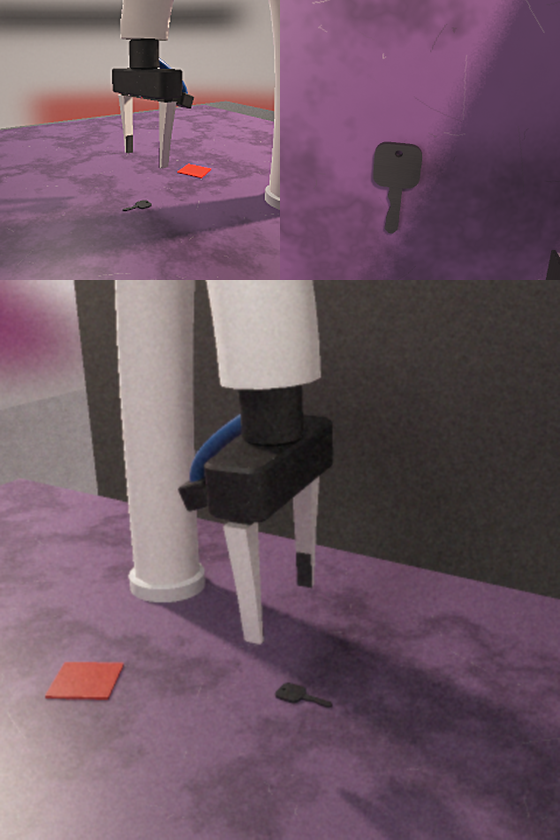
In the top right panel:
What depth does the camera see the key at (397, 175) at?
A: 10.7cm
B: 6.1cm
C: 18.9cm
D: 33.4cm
C: 18.9cm
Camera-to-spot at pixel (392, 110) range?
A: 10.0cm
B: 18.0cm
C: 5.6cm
B: 18.0cm
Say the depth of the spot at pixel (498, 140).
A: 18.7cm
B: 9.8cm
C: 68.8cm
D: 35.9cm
A: 18.7cm
